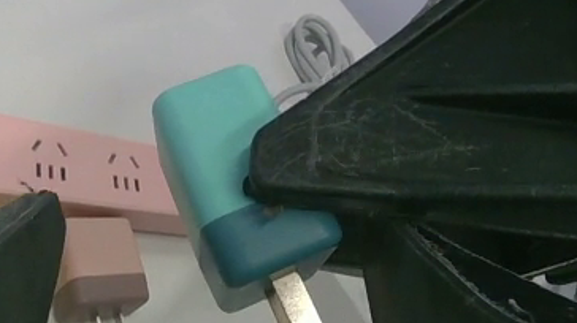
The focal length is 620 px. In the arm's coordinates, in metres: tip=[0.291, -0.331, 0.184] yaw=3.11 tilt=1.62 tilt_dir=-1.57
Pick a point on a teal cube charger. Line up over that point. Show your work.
Teal cube charger: at (208, 121)
Where the gripper would land: (211, 203)
Gap right in the image ≈ -0.018 m
Gap up in the image ≈ -0.002 m
Image right, in the arm's axes = (cos(yaw), sin(yaw)) = (cos(3.11), sin(3.11)) = (-1.000, 0.032)
Image up, in the arm's axes = (-sin(yaw), cos(yaw)) = (-0.032, -1.000)
Move = gap right * image right + gap up * image up = -0.018 * (-1.000, 0.032) + (-0.002) * (-0.032, -1.000) = (0.018, 0.001) m
Target = tip + move = (0.291, -0.331) + (0.018, 0.001) = (0.309, -0.330) m
Length of the move = sqrt(0.018^2 + 0.001^2) = 0.018 m
Lined up before the move (within 0.02 m)? 0.018 < 0.02, so yes
